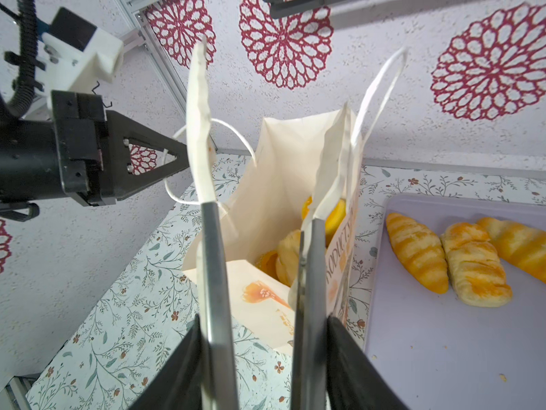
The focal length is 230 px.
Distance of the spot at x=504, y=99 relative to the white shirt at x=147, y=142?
This image doesn't seem to have a white shirt in it.
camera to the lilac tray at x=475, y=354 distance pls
0.302m
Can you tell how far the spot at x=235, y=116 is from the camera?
0.699m
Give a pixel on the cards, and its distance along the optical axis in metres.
This photo doesn't show any cards.
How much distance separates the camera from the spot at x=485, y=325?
0.316m
